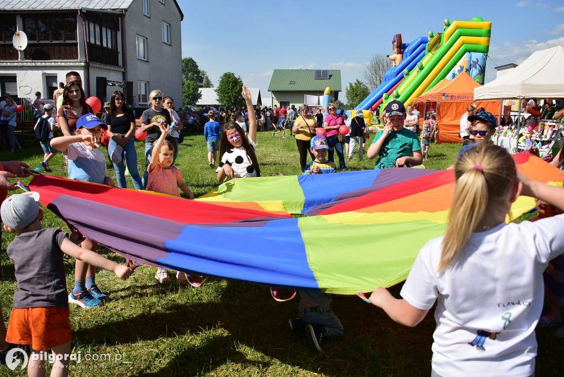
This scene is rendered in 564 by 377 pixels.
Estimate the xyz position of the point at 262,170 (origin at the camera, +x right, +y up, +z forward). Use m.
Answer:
(-0.48, 0.44, 10.19)

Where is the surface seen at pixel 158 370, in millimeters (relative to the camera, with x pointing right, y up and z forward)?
(-840, -1236, 2820)

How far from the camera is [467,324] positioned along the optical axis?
154cm

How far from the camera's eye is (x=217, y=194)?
4523 millimetres

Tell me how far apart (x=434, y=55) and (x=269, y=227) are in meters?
18.7

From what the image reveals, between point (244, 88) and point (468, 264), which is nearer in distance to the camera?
point (468, 264)

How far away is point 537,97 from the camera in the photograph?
11.3 meters

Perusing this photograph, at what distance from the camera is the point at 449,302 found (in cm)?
154

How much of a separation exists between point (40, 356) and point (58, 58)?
22.0m

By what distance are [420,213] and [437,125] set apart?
49.7ft

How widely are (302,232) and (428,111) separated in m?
16.5

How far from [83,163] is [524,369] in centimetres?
372

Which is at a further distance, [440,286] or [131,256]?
[131,256]

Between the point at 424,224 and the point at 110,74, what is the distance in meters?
22.6

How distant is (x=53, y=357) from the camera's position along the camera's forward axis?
9.45 ft

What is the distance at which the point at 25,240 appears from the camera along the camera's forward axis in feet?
7.66

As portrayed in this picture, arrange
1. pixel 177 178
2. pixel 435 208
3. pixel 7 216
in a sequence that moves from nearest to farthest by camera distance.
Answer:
1. pixel 7 216
2. pixel 435 208
3. pixel 177 178

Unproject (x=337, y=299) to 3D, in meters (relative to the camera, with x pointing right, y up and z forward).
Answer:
(0.52, -1.02, 3.83)

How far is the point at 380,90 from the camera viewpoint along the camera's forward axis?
71.5ft

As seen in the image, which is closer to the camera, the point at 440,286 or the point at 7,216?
the point at 440,286

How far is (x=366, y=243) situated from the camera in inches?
89.2

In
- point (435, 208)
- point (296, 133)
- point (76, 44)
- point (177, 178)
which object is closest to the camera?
point (435, 208)

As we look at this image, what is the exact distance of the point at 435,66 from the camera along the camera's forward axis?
1889cm
